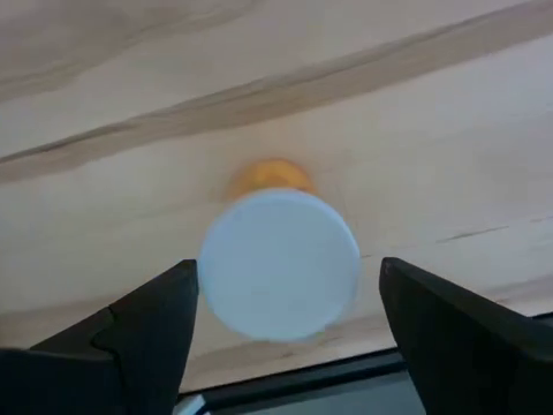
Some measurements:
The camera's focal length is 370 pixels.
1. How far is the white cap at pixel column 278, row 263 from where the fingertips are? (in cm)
The gap is 1.4 cm.
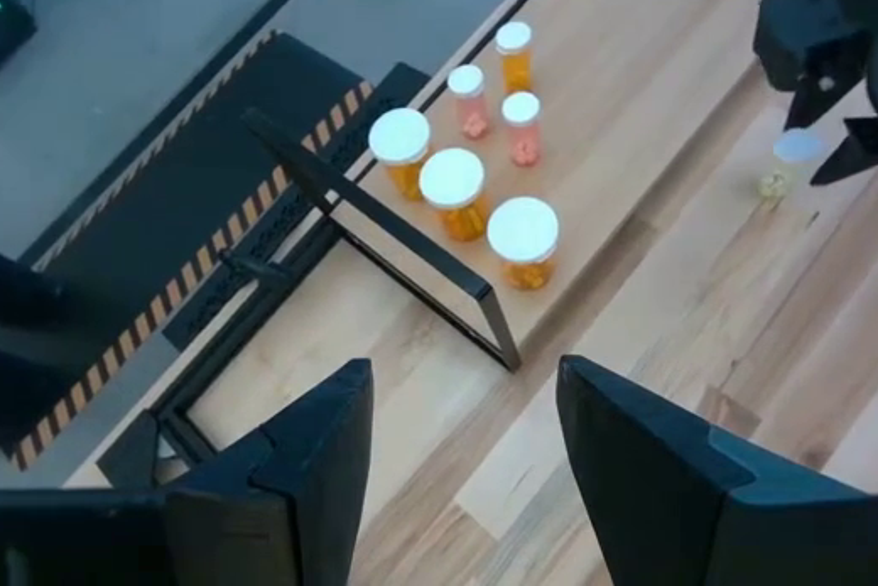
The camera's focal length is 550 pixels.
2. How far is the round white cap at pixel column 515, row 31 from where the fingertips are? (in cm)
The gap is 37.8 cm.
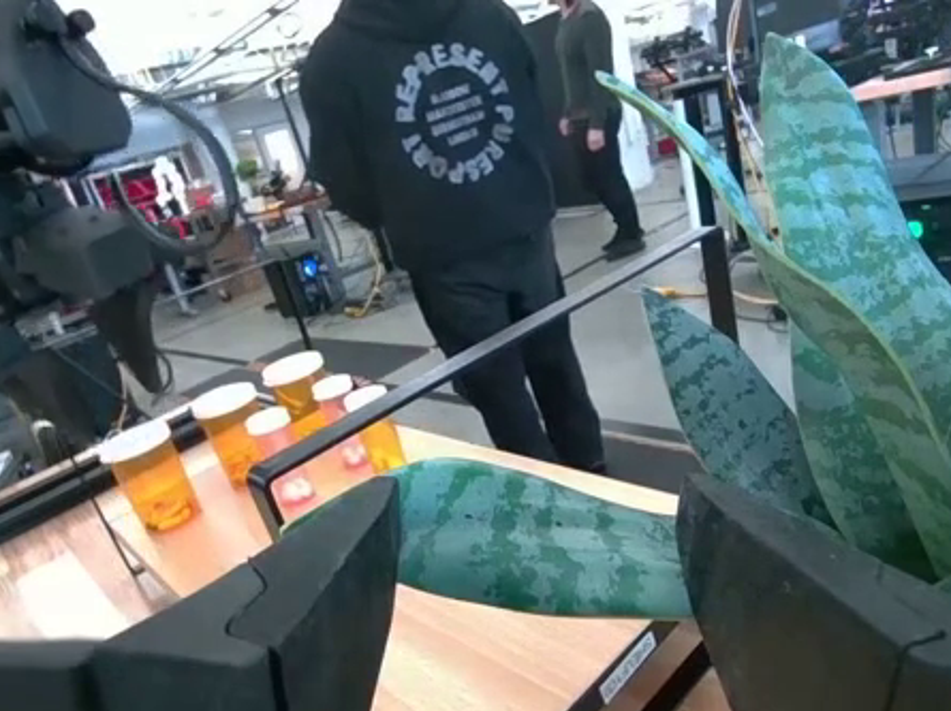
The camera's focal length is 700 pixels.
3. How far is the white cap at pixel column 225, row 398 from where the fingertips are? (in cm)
The gap is 44.4 cm.
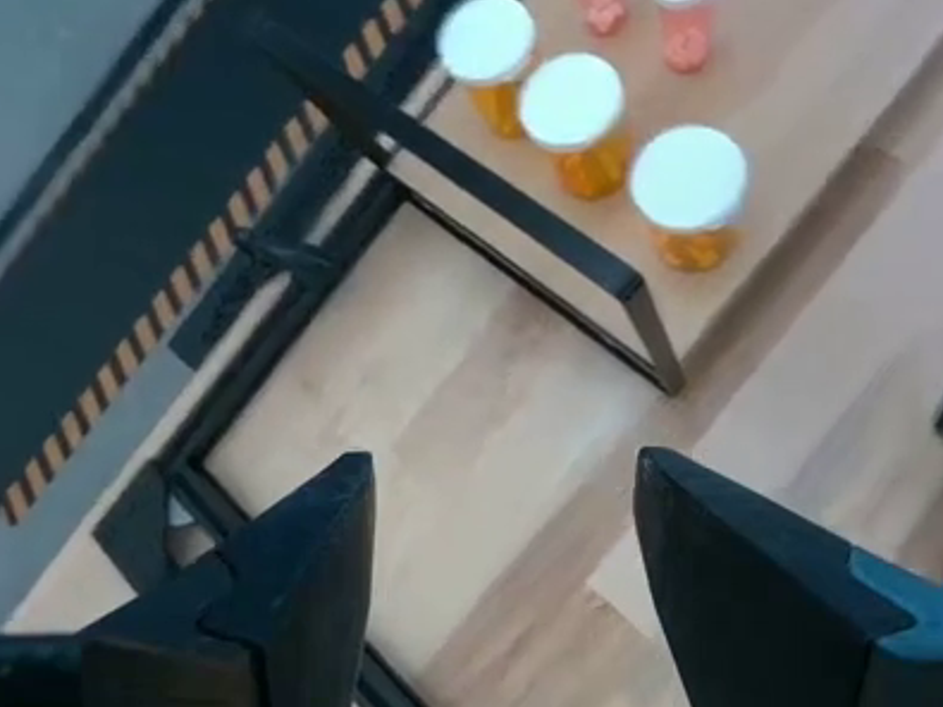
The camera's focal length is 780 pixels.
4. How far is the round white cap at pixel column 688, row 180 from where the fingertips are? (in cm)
The gap is 24.0 cm.
